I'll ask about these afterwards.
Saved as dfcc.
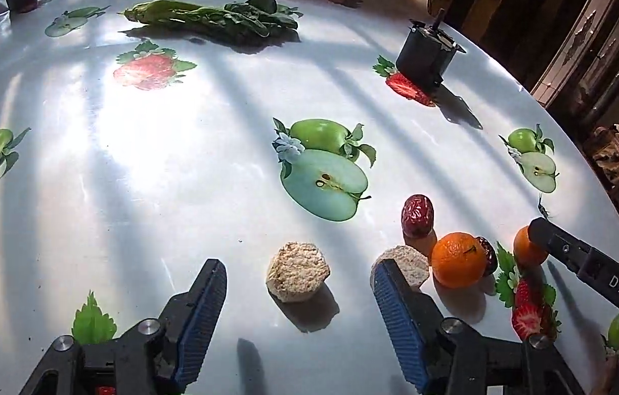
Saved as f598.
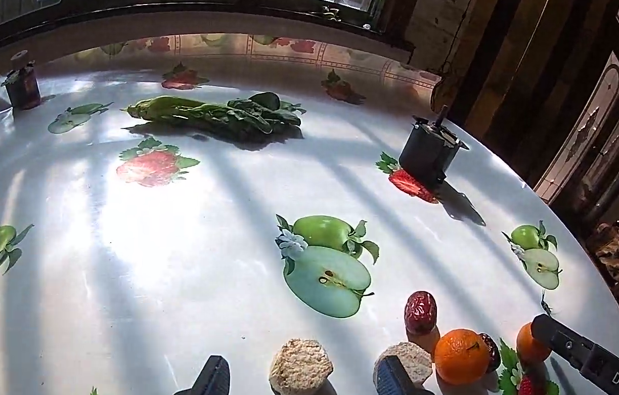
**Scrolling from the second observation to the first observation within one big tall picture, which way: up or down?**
down

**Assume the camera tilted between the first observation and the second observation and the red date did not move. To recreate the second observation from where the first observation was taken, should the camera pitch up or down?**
up

